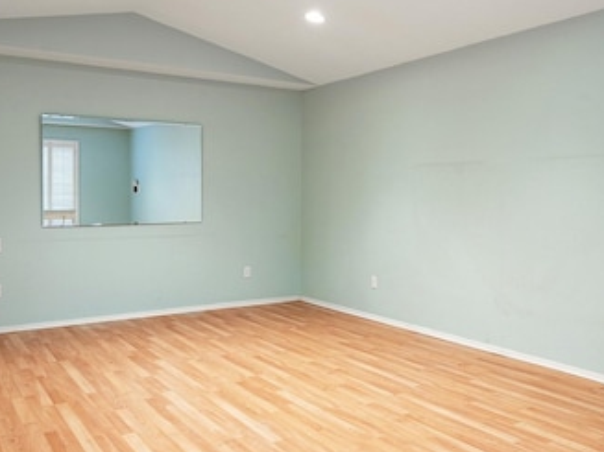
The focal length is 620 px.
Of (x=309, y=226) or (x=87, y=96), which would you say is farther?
(x=309, y=226)

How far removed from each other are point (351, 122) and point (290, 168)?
1060 mm

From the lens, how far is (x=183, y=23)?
559 cm

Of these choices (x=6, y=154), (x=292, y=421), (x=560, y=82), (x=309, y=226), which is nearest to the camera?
(x=292, y=421)

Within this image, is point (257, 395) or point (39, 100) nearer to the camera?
point (257, 395)

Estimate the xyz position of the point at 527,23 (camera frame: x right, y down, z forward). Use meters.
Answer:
(1.61, -1.45, 4.30)

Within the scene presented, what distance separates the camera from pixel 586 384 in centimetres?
396

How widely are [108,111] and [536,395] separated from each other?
4448mm

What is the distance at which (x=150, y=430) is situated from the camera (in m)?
3.27

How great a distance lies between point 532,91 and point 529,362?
78.7 inches

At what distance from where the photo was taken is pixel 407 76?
561 cm

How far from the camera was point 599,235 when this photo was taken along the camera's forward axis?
4.03m

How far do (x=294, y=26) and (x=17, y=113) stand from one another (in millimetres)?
2532

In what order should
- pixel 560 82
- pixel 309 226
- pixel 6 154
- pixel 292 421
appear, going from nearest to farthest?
pixel 292 421 → pixel 560 82 → pixel 6 154 → pixel 309 226

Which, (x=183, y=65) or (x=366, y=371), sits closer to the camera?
(x=366, y=371)

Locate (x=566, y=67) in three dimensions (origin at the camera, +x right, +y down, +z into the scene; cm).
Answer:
(185, -111, 421)

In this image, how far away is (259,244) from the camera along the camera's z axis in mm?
6869

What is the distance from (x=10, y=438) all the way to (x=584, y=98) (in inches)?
157

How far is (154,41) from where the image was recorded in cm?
567

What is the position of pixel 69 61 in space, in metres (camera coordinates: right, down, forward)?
(-2.08, -1.48, 5.63)

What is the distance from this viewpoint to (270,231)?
694cm

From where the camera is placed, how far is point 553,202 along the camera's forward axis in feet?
14.2

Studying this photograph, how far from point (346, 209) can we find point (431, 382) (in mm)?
2741
